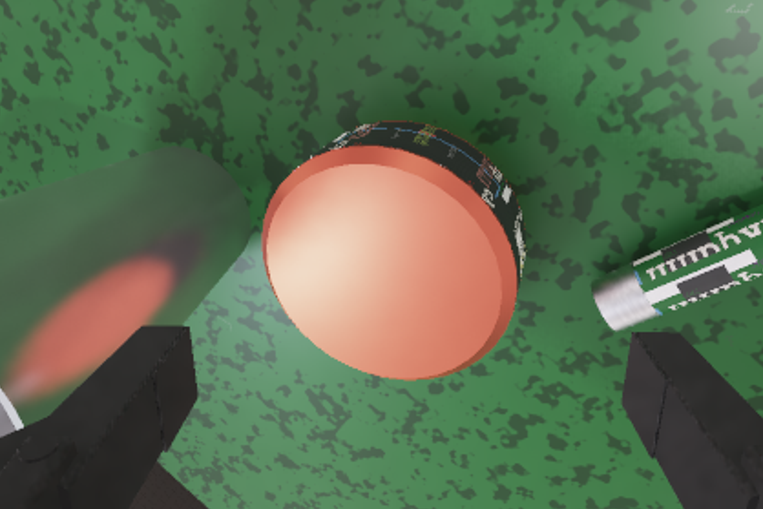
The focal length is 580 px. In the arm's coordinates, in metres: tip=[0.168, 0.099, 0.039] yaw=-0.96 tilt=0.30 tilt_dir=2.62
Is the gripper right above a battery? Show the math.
Battery: at (712, 261)
Spot straight below the gripper: (462, 244)
Offset right in the image ≈ 0.070 m
Offset up in the image ≈ -0.004 m
Image right, in the arm's axes = (cos(yaw), sin(yaw)) = (cos(-0.96), sin(-0.96)) = (0.574, -0.819)
Image up, in the arm's axes = (-sin(yaw), cos(yaw)) = (0.819, 0.574)
Move = offset right · image right + offset up · image up = 0.070 · (0.574, -0.819) + (-0.004) · (0.819, 0.574) = (0.037, -0.060) m
Goal = tip + move = (0.168, 0.099) + (0.037, -0.060) = (0.205, 0.039) m
Distance to move = √(0.037² + (-0.060)²) = 0.070 m
Lined up (within 0.02 m)? 0.070 ≥ 0.02, so no
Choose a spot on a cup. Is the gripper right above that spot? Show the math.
Cup: at (19, 300)
Spot straight below the gripper: (462, 244)
Offset right in the image ≈ -0.091 m
Offset up in the image ≈ 0.003 m
Image right, in the arm's axes = (cos(yaw), sin(yaw)) = (cos(-0.96), sin(-0.96)) = (0.574, -0.819)
Image up, in the arm's axes = (-sin(yaw), cos(yaw)) = (0.819, 0.574)
Move = offset right · image right + offset up · image up = -0.091 · (0.574, -0.819) + 0.003 · (0.819, 0.574) = (-0.050, 0.076) m
Goal = tip + move = (0.168, 0.099) + (-0.050, 0.076) = (0.118, 0.175) m
Distance to move = √((-0.050)² + 0.076²) = 0.091 m
Lined up (within 0.02 m)? 0.091 ≥ 0.02, so no
